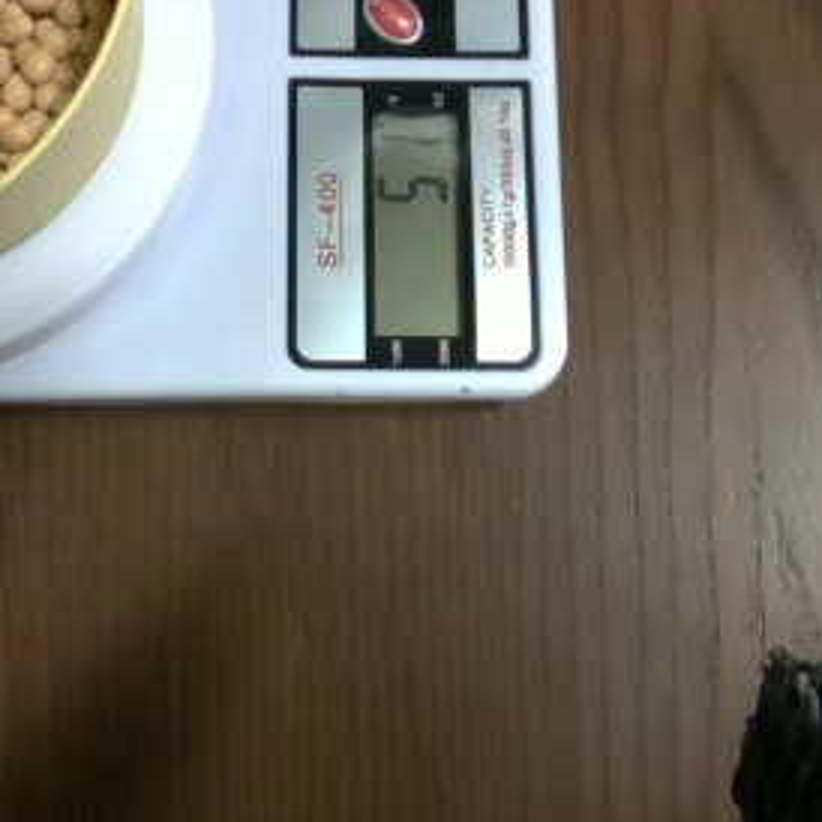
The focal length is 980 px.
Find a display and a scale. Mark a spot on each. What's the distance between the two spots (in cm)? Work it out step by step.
Display: pixel (418, 139), depth ≈ 22.1 cm
Scale: pixel (298, 250), depth ≈ 21.6 cm
Offset across the image ≈ 3.8 cm
Depth offset = 22.1 − 21.6 = 0.5 cm
Distance = √(offset across the image² + depth offset²) = √(3.8² + 0.5²) = 3.8 cm
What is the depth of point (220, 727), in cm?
21.5
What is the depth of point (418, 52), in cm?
22.6
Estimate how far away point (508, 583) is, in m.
0.215
